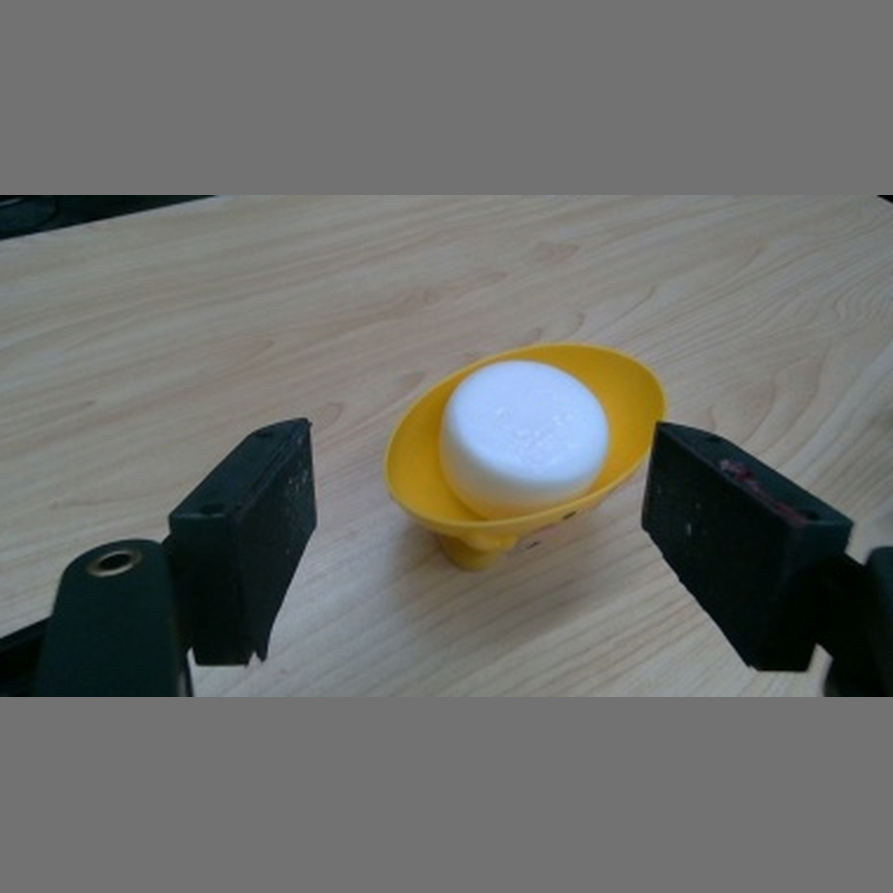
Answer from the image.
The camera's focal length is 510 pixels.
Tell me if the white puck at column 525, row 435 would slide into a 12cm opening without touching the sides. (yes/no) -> Yes
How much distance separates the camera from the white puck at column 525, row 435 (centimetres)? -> 18.9cm
